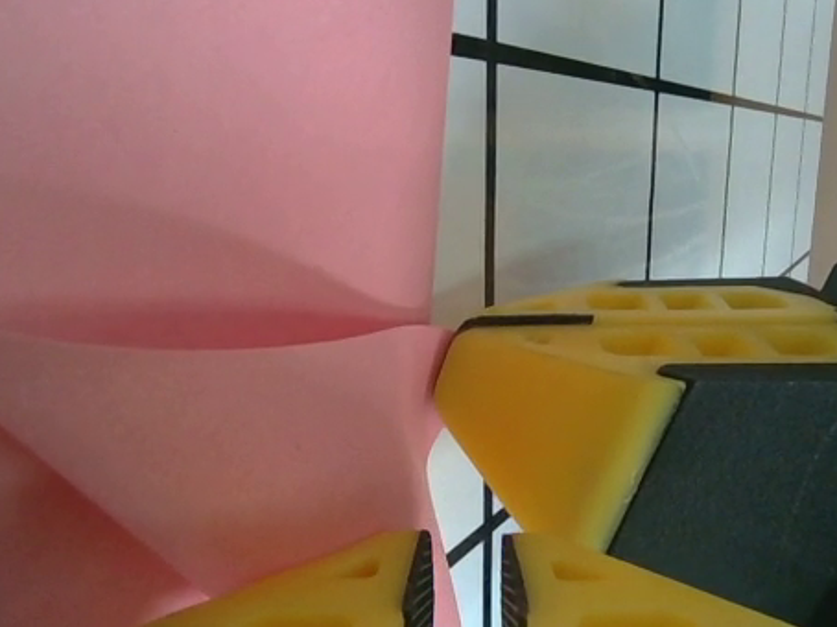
Camera view: the pink sheet at <163, 65> left or right of the gripper? Use a full sentence. Answer: Measured against the claw, the pink sheet at <163, 65> lies left.
Looking at this photo, what's the depth of the pink sheet at <163, 65> in centimeters? Use a full sentence. Answer: The pink sheet at <163, 65> has a depth from the camera of 8.2 cm.
